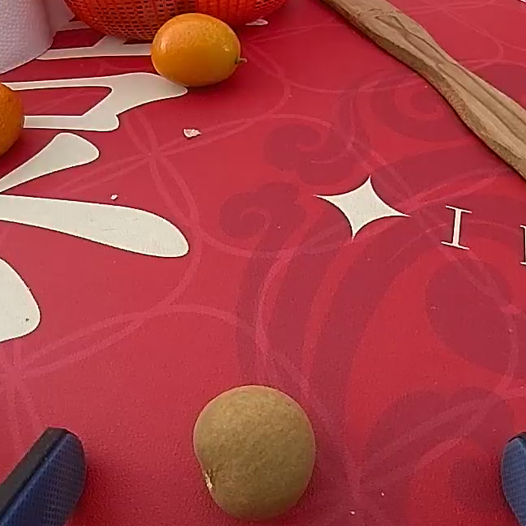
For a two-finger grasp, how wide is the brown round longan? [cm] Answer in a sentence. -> Side to side, the width of the brown round longan is about 2.4 centimetres.
